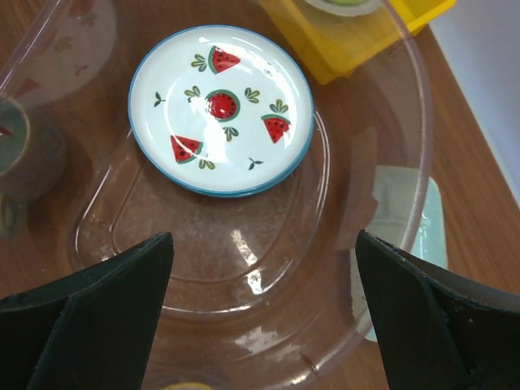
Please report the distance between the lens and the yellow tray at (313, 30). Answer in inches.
Around 14.6 in
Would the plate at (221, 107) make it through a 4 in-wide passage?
No
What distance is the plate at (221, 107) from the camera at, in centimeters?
Around 36.9 cm
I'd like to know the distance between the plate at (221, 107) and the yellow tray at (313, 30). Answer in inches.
Around 5.6 in
